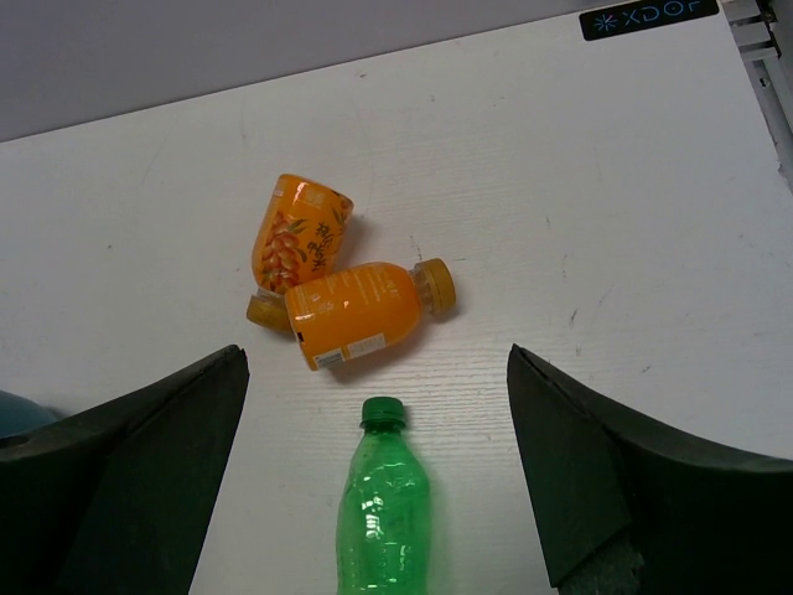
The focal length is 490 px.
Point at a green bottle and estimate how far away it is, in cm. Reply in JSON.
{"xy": [383, 515], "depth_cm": 30.3}
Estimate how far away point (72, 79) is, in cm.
49.7
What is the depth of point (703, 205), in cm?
36.2
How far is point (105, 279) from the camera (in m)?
0.47
